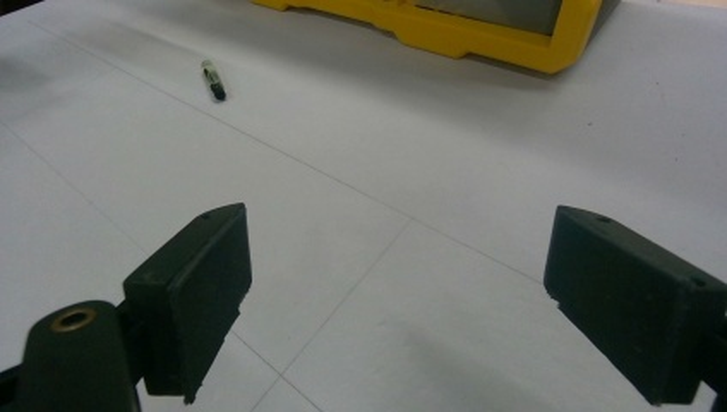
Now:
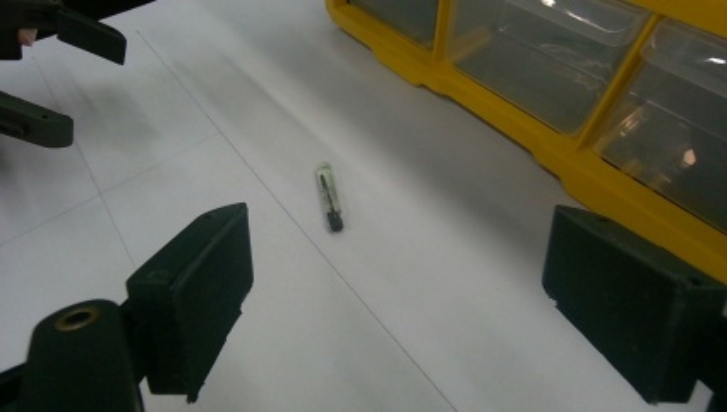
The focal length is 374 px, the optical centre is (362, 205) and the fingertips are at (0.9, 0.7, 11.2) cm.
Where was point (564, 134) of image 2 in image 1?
[387, 1]
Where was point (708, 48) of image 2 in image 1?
out of view
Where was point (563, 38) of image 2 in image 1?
out of view
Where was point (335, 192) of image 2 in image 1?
[216, 75]
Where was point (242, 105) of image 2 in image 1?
[134, 48]
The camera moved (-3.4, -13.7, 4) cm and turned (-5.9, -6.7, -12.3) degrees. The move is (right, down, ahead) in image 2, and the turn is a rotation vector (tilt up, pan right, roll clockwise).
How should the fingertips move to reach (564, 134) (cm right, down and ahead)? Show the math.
In image 1: (387, 1)
Lens distortion: small
Corrected for the turn = (387, 1) rotated by (5.9, 6.7, 12.3) degrees = (486, -41)
Parallax in y = -41 - 134 = -175 px
Pixels from centre = -41 - 205 = -246 px
Depth = (focal length * move down - pixels from centre * move ahead) / parallax = (374 * (-13.7) - (-246) * 4) / (-175) = (-5123.8 - (-984)) / (-175) = -4139.8 / (-175) = 23.7 cm
Right of the camera = (x - centre x) * depth / focal length = (564 - 362) * 23.7 / 374 = 12.8 cm
Down from the camera = (y - centre y) * depth / focal length = (134 - 205) * 23.7 / 374 = -4.5 cm
From the fingertips = (right, down, depth) - fingertips = (12.8, -4.5, 23.7) - (0.9, 0.7, 11.2) = (11.9, -5.2, 12.5) cm
Between the fingers? no
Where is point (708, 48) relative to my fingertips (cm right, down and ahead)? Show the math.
In image 1: out of view, so can't triangulate
Estimated depth ≈ 15.1 cm
Right of the camera = (x - centre x) * depth / focal length = (708 - 362) * 15.1 / 374 = 14.0 cm
Down from the camera = (y - centre y) * depth / focal length = (48 - 205) * 15.1 / 374 = -6.3 cm
From the fingertips = (right, down, depth) - fingertips = (14.0, -6.3, 15.1) - (0.9, 0.7, 11.2) = (13.1, -7.0, 3.9) cm
Between the fingers? no
